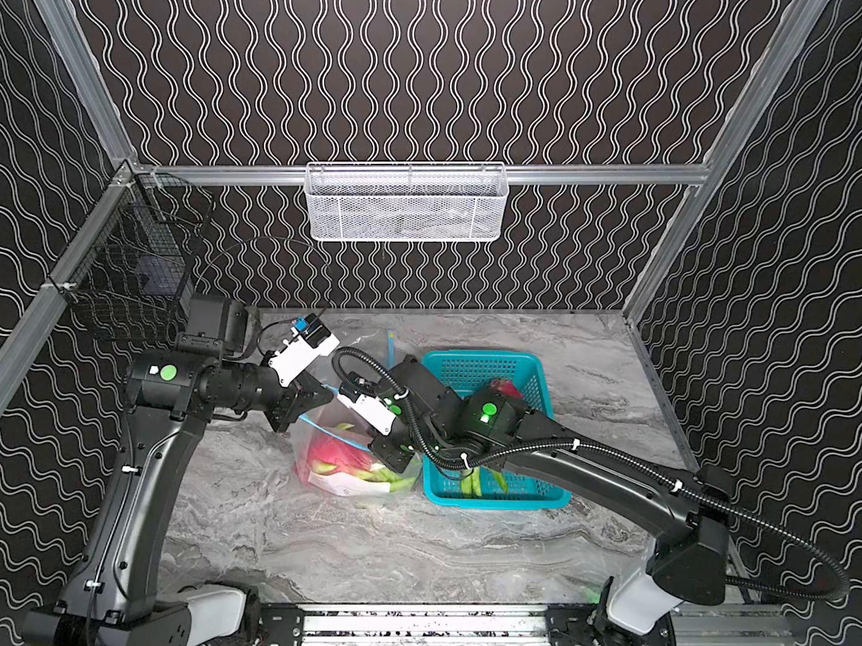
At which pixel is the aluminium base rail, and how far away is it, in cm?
(369, 635), 77.1 cm
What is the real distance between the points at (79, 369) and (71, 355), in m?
0.027
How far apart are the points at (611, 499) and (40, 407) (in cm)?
81.1
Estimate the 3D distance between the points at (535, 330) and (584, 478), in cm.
79.0
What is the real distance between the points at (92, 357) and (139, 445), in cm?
54.1
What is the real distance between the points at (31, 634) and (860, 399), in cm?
99.5
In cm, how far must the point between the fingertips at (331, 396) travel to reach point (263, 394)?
12.7
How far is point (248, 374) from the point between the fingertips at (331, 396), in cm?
14.8
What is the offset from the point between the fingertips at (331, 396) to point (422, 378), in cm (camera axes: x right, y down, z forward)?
12.3, -3.2, -14.0
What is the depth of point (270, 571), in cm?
82.8
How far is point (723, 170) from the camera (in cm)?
92.2
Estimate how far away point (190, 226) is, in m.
1.078
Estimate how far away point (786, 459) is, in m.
0.763
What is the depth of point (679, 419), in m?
1.069
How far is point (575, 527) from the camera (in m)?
0.872
